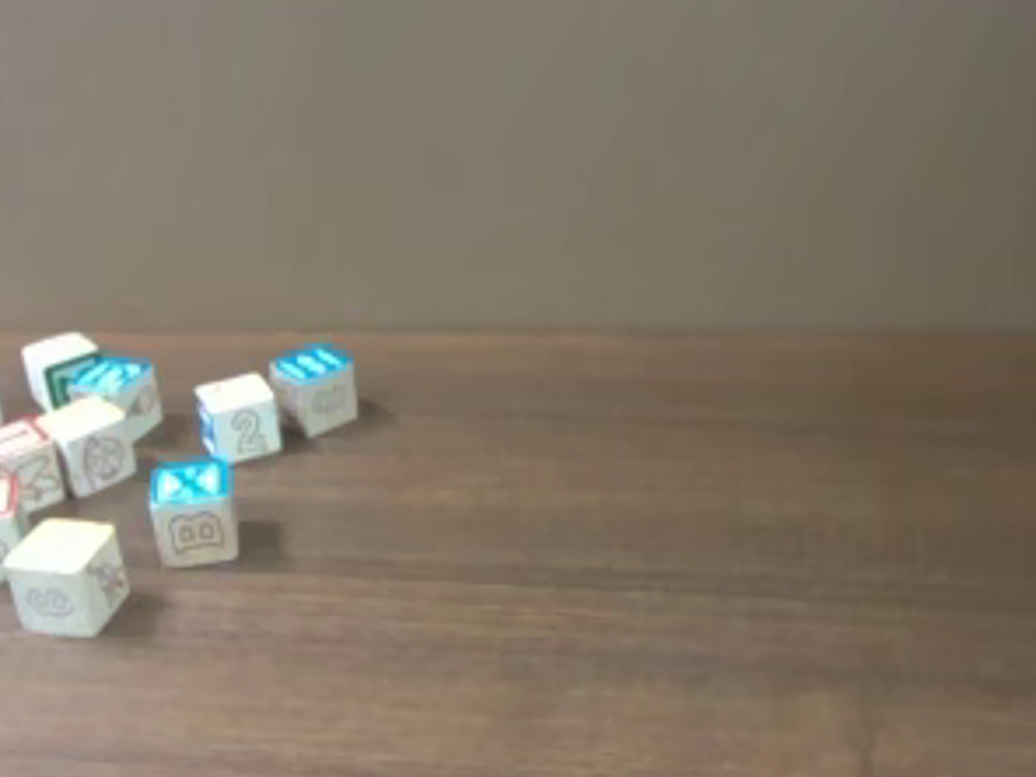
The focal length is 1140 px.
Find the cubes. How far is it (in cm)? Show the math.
Location: (68, 572)
Opposite edges: (8, 577), (127, 577)
Apparent size = 127 - 8 = 119 px
Real size: about 4.1 cm
Depth = focal length * real size / apparent size = 1140 * 4.1 / 119 = 39.3 cm
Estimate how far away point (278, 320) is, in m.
0.650
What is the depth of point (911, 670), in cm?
36.8
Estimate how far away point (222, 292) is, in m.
0.647
